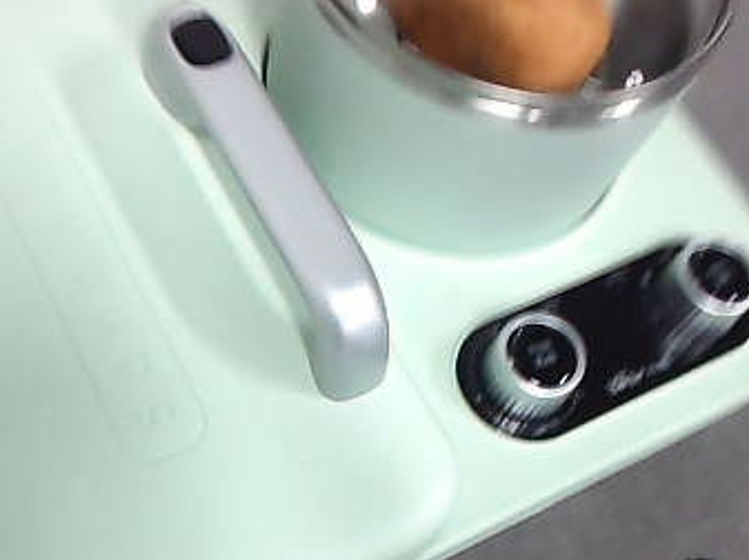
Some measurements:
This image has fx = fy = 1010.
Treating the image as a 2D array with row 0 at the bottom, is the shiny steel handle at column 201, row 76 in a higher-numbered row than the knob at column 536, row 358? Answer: yes
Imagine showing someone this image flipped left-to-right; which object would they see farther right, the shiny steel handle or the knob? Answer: the shiny steel handle
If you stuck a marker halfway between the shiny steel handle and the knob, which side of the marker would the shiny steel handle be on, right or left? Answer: left
